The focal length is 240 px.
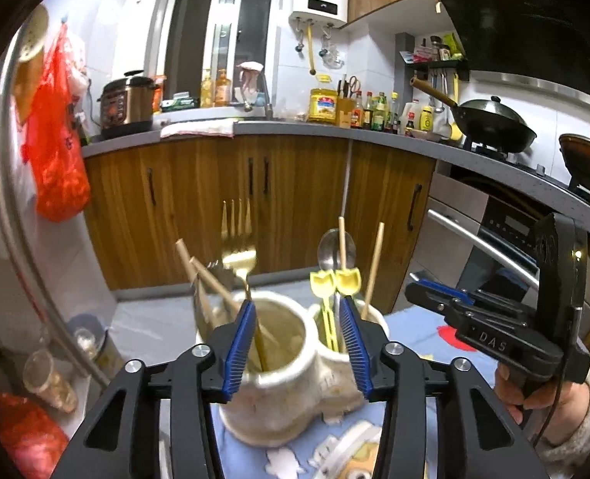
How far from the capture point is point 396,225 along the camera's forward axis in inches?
30.02

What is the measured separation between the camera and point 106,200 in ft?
2.41

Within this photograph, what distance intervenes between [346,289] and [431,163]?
556 millimetres

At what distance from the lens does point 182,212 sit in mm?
880

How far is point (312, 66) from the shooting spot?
1.20 metres

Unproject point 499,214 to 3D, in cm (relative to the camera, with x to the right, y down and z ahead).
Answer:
(46.7, -6.3, 39.1)

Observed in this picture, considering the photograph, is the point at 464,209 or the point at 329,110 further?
the point at 329,110

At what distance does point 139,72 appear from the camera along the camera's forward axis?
27.02 inches

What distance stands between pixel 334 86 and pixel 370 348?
4.986ft

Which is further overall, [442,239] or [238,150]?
[238,150]

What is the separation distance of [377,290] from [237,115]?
1214 millimetres

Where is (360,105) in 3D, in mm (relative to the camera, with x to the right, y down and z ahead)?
(363, -751, 1144)

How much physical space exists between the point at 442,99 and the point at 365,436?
32.97 inches

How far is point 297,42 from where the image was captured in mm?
1107

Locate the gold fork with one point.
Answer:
[240, 257]

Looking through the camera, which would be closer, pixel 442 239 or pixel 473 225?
pixel 473 225

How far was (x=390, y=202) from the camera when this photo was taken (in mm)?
779

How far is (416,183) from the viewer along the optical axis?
0.65 metres
